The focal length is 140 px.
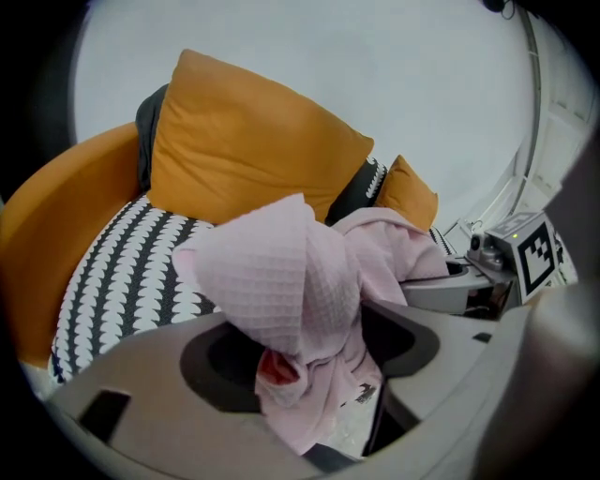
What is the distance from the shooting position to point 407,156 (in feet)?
1.74

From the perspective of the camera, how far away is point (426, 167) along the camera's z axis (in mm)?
575

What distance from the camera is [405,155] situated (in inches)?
20.70

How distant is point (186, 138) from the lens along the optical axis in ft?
0.69
